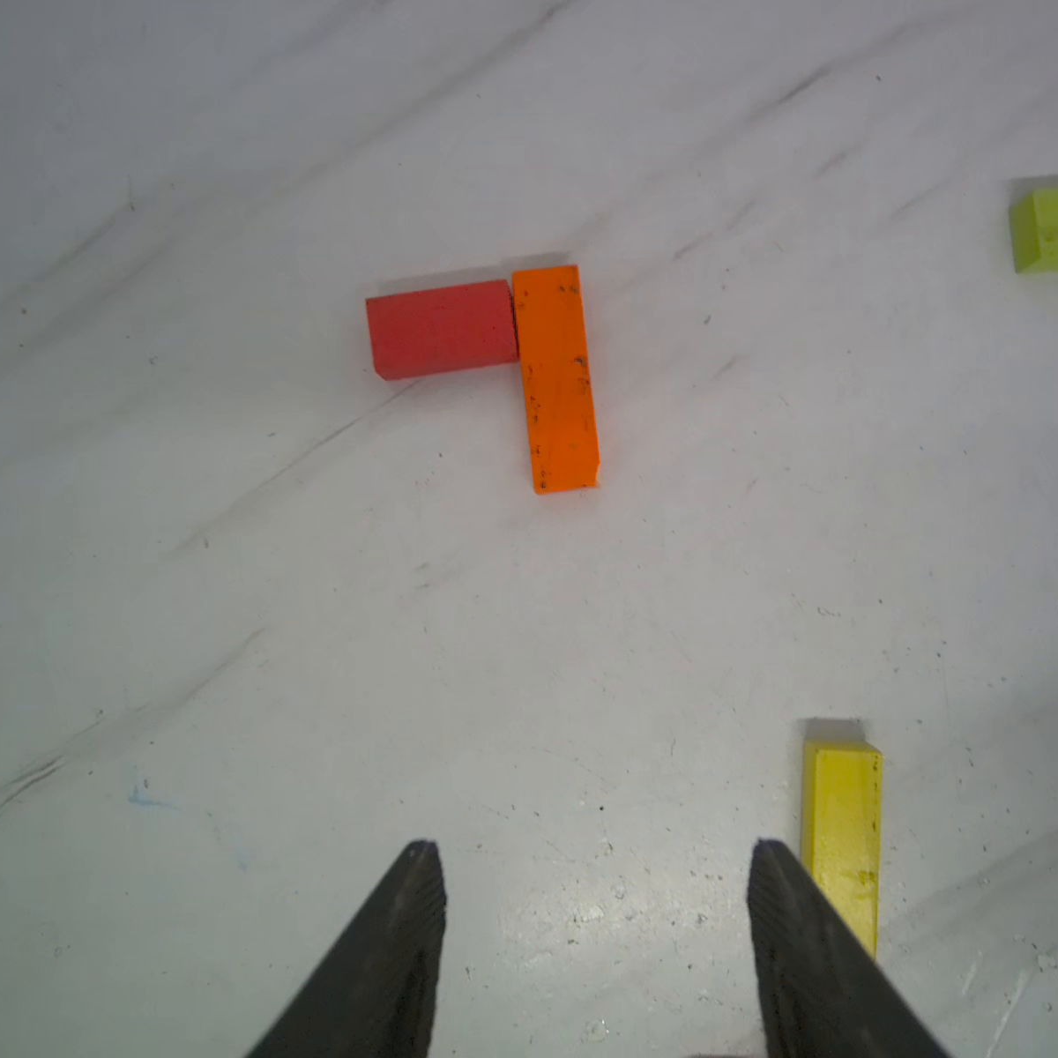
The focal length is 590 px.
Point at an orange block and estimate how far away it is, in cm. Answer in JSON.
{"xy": [549, 288], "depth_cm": 24.7}
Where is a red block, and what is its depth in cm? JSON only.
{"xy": [450, 328], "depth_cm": 24.4}
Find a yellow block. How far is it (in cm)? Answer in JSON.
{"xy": [844, 765], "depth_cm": 25.0}
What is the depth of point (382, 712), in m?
0.257
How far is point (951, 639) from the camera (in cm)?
26.6
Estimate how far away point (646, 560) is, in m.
0.261
